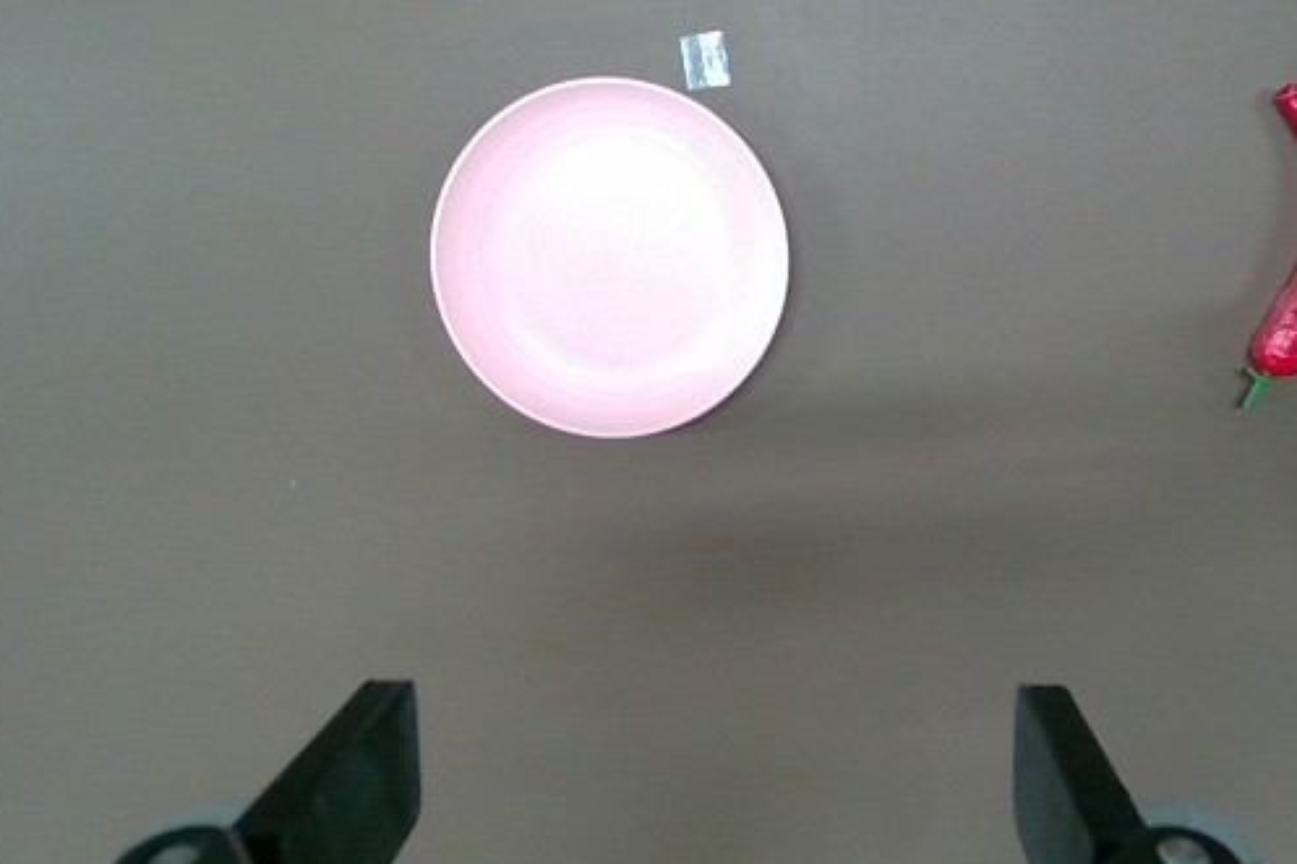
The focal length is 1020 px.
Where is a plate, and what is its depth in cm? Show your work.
Location: (609, 228)
Edges: (609, 79), (609, 437)
Size in pixels = 437 - 79 = 358 px
True size ≈ 19.9 cm
Depth = focal length * true size / size in pixels = 1020 * 19.9 / 358 = 56.7 cm
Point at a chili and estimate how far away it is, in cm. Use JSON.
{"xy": [1287, 338], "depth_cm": 54.4}
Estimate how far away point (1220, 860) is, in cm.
10.2
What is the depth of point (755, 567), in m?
0.60
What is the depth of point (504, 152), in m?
0.56
